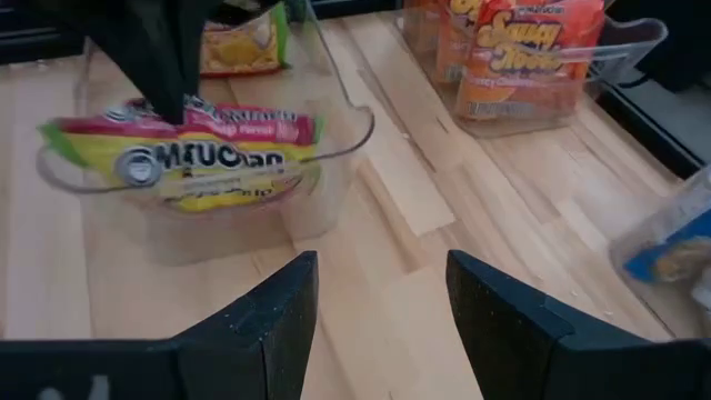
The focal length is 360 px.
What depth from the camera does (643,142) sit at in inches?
15.17

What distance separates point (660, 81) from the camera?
42.9 cm

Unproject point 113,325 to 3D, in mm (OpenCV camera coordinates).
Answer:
(-154, 79, 229)

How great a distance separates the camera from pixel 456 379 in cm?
23.6

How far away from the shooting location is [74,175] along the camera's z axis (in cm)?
28.6

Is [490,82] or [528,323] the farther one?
[490,82]

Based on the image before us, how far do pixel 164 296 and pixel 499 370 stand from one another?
0.762ft

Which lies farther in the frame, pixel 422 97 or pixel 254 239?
pixel 422 97

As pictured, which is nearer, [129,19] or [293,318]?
[293,318]

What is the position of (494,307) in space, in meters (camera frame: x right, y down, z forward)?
(0.031, 0.023, 0.078)

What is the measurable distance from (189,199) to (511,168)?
286 mm

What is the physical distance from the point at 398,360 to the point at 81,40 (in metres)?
0.423

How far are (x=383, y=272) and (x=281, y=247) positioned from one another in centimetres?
8.0

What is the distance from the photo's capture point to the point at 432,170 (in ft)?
1.095

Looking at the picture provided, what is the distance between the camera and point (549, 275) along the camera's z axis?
28.7 cm

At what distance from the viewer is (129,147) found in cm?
18.5

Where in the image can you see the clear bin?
[332,145]

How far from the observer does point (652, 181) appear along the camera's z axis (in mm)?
358
